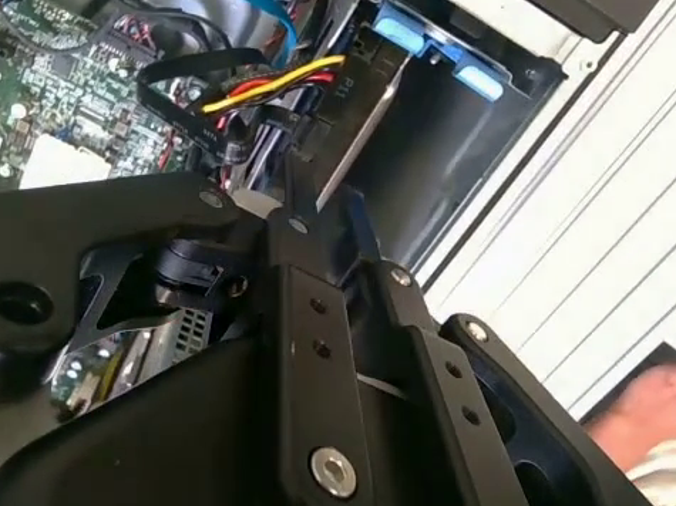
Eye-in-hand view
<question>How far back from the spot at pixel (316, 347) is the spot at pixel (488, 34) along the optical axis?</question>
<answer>roughly 9.8 centimetres</answer>
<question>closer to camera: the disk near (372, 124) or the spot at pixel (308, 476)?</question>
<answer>the spot at pixel (308, 476)</answer>
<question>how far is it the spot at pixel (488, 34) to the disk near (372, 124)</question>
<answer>roughly 4.8 centimetres</answer>
